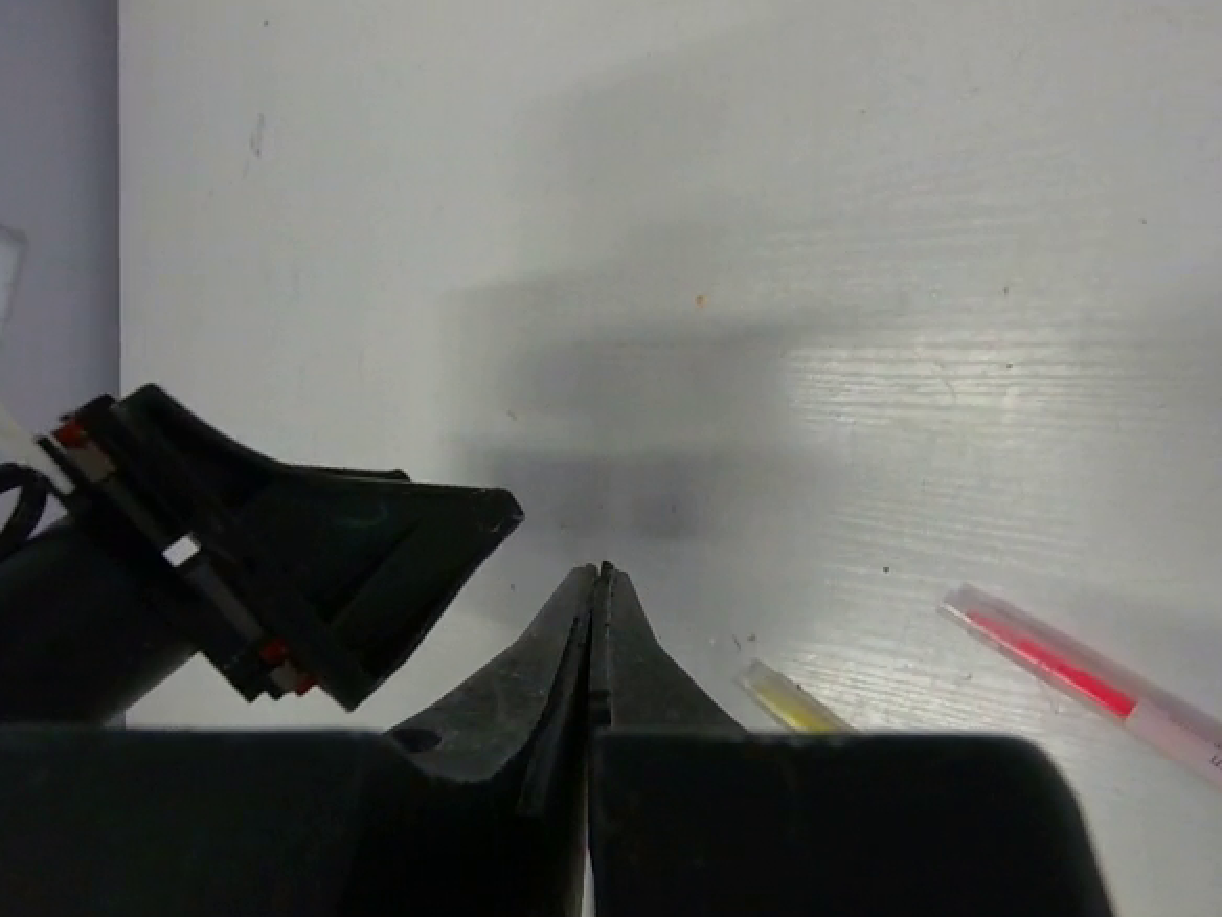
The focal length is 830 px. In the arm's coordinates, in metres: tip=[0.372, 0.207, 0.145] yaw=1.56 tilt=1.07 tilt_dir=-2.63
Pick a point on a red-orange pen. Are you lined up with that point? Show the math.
Red-orange pen: at (1185, 733)
Going straight down, the gripper lands at: (910, 547)
Gap right in the image ≈ 0.069 m
Gap up in the image ≈ -0.042 m
Image right, in the arm's axes = (cos(yaw), sin(yaw)) = (cos(1.56), sin(1.56)) = (0.011, 1.000)
Image up, in the arm's axes = (-sin(yaw), cos(yaw)) = (-1.000, 0.011)
Move = gap right · image right + gap up · image up = 0.069 · (0.011, 1.000) + (-0.042) · (-1.000, 0.011) = (0.043, 0.069) m
Goal = tip + move = (0.372, 0.207) + (0.043, 0.069) = (0.415, 0.276) m
Length of the move = √(0.043² + 0.069²) = 0.081 m
Lined up (within 0.02 m)? 0.081 ≥ 0.02, so no
